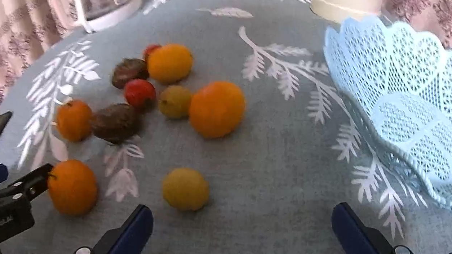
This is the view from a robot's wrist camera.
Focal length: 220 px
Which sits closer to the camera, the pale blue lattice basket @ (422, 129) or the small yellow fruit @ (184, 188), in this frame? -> The small yellow fruit
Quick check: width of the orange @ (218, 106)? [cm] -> 3.7 cm
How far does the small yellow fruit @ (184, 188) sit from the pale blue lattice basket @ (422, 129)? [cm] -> 19.5 cm
